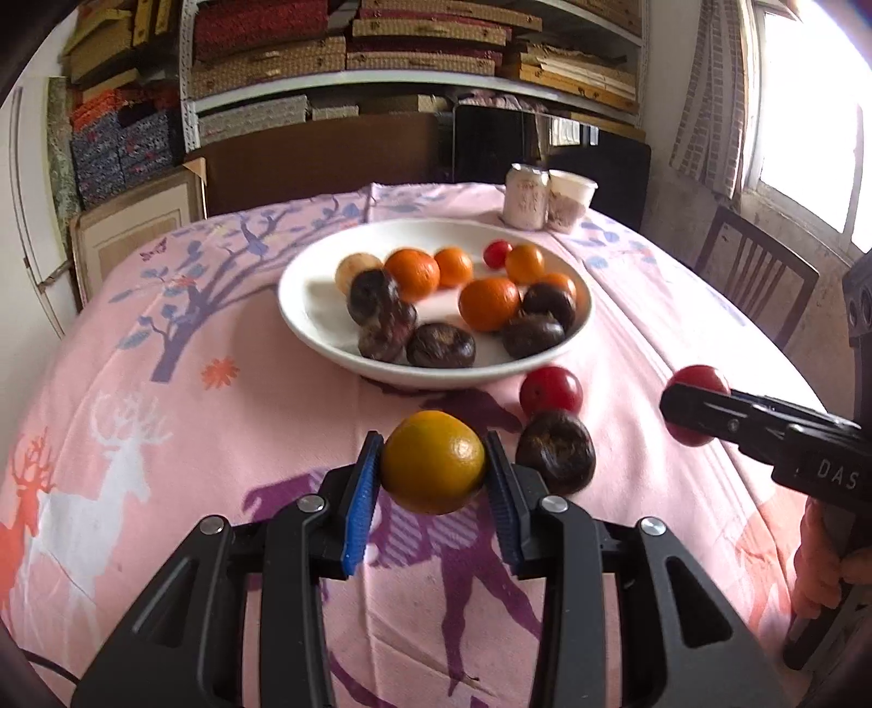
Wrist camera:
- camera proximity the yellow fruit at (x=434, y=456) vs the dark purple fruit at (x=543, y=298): yellow fruit
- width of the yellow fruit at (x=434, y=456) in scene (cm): 3.3
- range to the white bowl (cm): 26.1
